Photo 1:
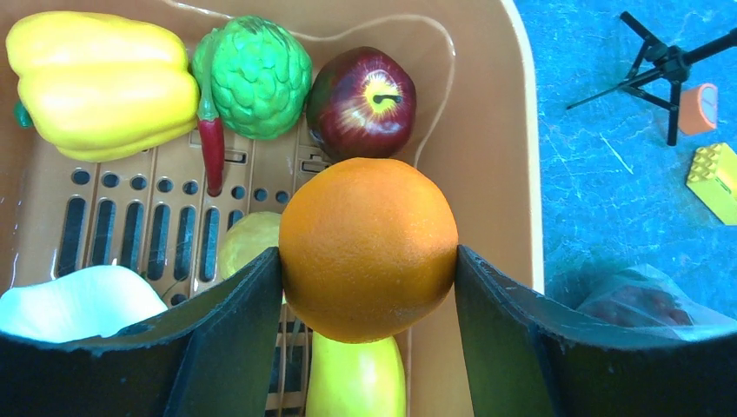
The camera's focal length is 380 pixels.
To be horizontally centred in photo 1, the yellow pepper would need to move right.
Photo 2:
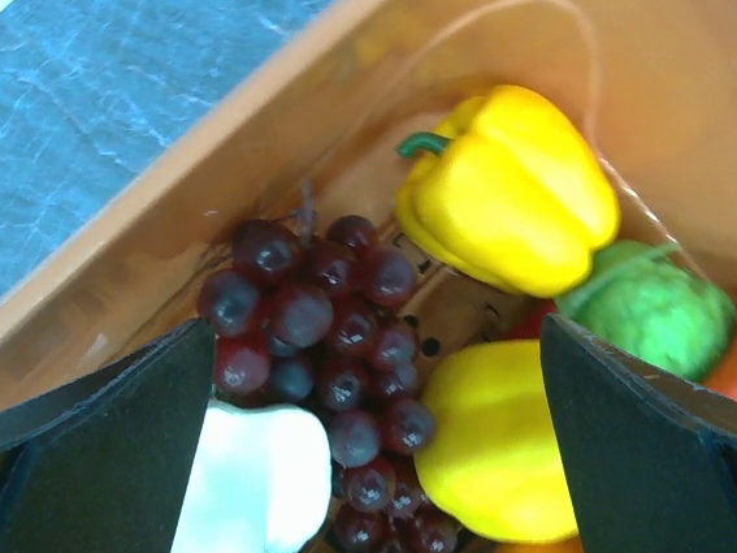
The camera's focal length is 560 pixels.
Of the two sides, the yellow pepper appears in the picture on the right.
